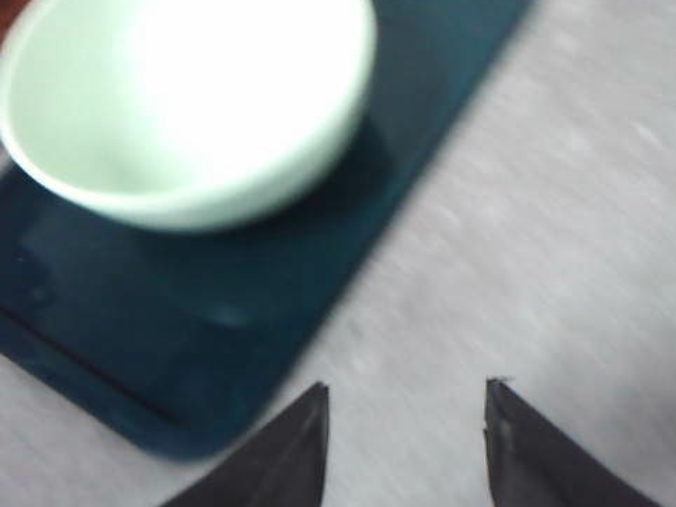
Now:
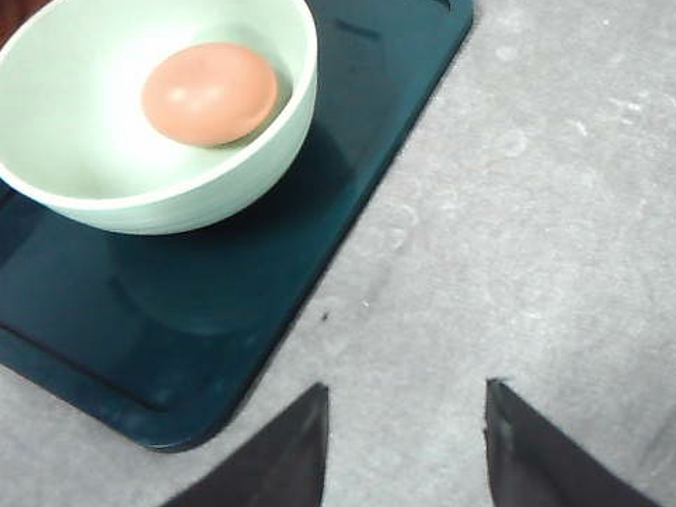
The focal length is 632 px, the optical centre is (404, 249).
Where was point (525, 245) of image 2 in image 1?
[575, 261]
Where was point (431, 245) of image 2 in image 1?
[472, 255]
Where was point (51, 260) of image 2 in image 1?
[67, 248]
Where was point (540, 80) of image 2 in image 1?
[601, 74]
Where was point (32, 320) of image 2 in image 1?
[47, 314]
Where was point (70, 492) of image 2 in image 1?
[82, 502]
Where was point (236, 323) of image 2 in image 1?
[260, 331]
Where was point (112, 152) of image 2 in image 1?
[134, 135]
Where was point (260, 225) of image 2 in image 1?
[288, 223]
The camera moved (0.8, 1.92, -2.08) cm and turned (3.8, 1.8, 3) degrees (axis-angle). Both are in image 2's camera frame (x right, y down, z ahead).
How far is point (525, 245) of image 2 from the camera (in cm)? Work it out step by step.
In image 1: (575, 261)
Lens distortion: small
Corrected for the turn = (575, 261) rotated by (-3.8, -1.8, -3) degrees = (556, 294)
Disparity in y = 294 - 245 = 49 px
Pixels from centre = 294 - 249 = 45 px
Depth = (focal length × move down - pixels from centre × move ahead) / disparity = (632 × 1.92 - 45 × (-2.08)) / 49 = (1213.44 - (-93.6)) / 49 = 1307.04 / 49 = 26.7 cm
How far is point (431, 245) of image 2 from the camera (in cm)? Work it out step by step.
In image 1: (472, 255)
Lens distortion: small
Corrected for the turn = (472, 255) rotated by (-3.8, -1.8, -3) degrees = (453, 294)
Disparity in y = 294 - 245 = 49 px
Pixels from centre = 294 - 249 = 45 px
Depth = (focal length × move down - pixels from centre × move ahead) / disparity = (632 × 1.92 - 45 × (-2.08)) / 49 = (1213.44 - (-93.6)) / 49 = 1307.04 / 49 = 26.7 cm
